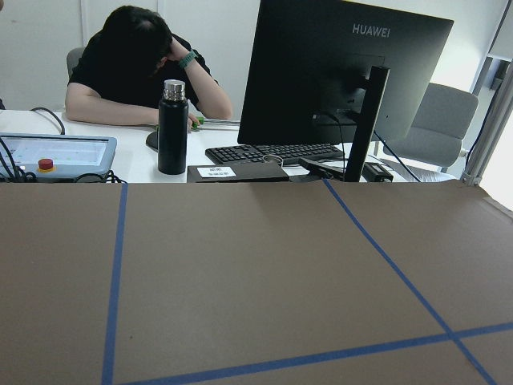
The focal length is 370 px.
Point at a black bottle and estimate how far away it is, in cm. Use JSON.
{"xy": [173, 106], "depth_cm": 86.4}
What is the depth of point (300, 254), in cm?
55.8
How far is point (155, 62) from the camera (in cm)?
117.5
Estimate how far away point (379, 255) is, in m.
0.584
